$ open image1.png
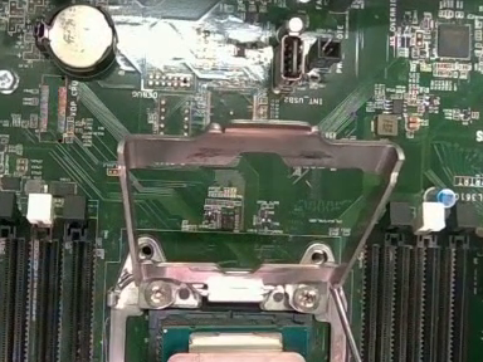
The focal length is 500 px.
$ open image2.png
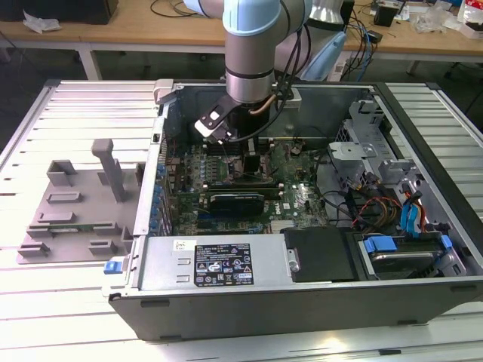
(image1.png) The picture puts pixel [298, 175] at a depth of 16.5 centimeters.
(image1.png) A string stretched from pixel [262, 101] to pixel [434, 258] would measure 7.6 centimeters.
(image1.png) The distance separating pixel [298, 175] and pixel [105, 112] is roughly 6.6 centimeters.
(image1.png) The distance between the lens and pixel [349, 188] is 16.7 centimeters.
